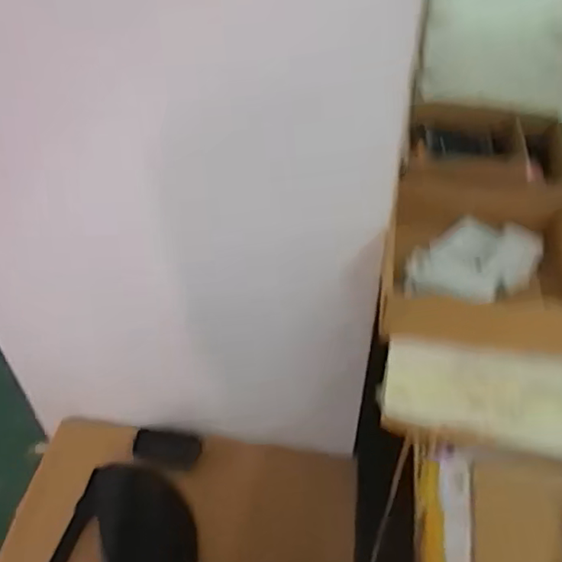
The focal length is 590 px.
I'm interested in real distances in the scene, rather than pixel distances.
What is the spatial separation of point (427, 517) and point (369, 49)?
0.385m

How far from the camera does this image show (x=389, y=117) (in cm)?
53.8

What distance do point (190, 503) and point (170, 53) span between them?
0.661 m

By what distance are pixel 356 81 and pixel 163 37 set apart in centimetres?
16.3

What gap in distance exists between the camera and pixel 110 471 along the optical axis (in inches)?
35.99

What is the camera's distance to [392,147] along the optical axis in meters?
0.563

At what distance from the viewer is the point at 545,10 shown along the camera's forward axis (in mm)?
1217

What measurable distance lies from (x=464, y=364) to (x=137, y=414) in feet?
1.952

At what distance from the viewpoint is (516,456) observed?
542 millimetres

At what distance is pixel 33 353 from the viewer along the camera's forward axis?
926 mm

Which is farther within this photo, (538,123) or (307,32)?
(538,123)

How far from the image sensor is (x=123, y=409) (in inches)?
38.73

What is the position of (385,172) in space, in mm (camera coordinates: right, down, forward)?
(103, -108, 588)

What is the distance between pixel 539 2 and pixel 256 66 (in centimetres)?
99.9

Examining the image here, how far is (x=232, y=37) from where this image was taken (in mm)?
462

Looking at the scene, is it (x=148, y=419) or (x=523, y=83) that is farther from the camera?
(x=523, y=83)

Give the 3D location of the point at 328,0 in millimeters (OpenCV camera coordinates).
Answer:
(34, -200, 423)

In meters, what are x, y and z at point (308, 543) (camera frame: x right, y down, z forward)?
(0.040, 0.376, 0.848)

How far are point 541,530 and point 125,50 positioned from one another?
0.578 metres

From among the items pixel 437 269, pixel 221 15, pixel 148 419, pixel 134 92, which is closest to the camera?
pixel 221 15

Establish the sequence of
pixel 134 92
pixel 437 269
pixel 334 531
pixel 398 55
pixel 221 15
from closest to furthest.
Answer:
pixel 221 15 → pixel 398 55 → pixel 134 92 → pixel 437 269 → pixel 334 531

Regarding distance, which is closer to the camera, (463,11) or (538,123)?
(538,123)

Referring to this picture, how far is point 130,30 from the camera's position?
0.473 meters
